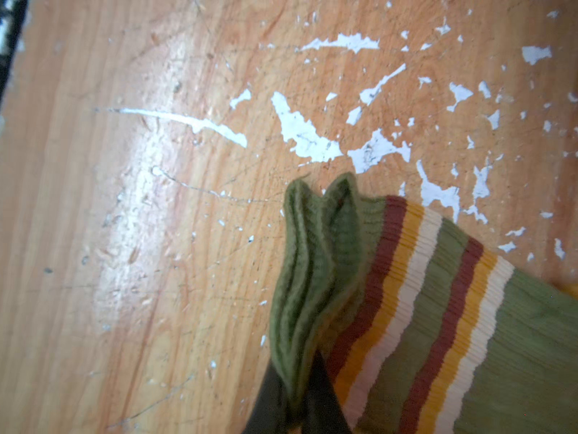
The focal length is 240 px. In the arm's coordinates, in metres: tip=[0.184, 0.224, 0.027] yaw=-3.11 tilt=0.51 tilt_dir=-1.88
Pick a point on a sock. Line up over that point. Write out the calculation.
Sock: at (453, 345)
Where the gripper would land: (286, 331)
Gap right in the picture ~ 0.084 m
Gap up in the picture ~ -0.013 m
Picture right, in the arm's axes = (cos(yaw), sin(yaw)) = (cos(-3.11), sin(-3.11)) = (-1.000, -0.032)
Picture up, in the arm's axes = (-sin(yaw), cos(yaw)) = (0.032, -1.000)
Move = gap right * picture right + gap up * picture up = 0.084 * (-1.000, -0.032) + (-0.013) * (0.032, -1.000) = (-0.084, 0.010) m
New position = tip + move = (0.184, 0.224) + (-0.084, 0.010) = (0.100, 0.234) m
Distance to move = sqrt((-0.084)**2 + 0.010**2) = 0.085 m
Lined up before the move (within 0.02 m)? 0.085 >= 0.02, so no
